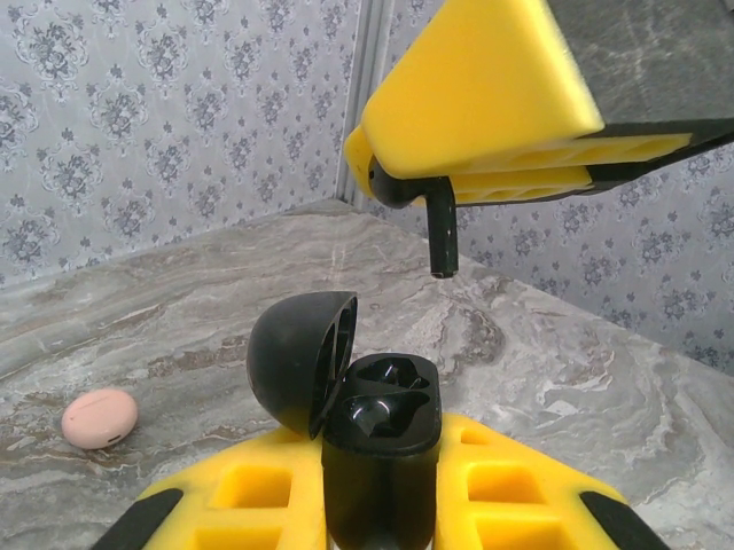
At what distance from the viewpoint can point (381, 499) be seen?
63 millimetres

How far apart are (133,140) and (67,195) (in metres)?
0.098

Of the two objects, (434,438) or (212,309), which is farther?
(212,309)

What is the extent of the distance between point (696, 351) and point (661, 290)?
0.321ft

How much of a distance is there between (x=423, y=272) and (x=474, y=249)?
0.175 m

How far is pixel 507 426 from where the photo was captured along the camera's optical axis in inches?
16.36

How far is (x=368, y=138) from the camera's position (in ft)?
0.253

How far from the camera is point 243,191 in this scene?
2.307 feet

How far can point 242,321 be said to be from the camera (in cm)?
48.7

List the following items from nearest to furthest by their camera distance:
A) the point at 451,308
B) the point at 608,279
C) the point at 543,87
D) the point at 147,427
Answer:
the point at 543,87, the point at 147,427, the point at 451,308, the point at 608,279

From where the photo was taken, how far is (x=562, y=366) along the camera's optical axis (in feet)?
1.670

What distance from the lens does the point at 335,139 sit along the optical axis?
832 millimetres

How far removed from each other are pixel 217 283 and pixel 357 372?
48.9cm

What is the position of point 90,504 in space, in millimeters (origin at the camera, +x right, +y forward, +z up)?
(-183, 296, -153)

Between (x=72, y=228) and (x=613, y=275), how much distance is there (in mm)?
721

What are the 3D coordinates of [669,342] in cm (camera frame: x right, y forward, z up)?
(43.9, 64.2, -9.6)

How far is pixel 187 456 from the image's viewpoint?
33.8 centimetres

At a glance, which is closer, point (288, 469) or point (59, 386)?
point (288, 469)

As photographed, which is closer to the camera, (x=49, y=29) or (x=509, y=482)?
(x=509, y=482)

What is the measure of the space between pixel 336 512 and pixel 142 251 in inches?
23.66

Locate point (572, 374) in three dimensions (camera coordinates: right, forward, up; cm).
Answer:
(23.2, 50.0, -11.0)

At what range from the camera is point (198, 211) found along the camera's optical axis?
65.0cm

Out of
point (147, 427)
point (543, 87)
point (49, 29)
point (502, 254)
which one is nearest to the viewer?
point (543, 87)
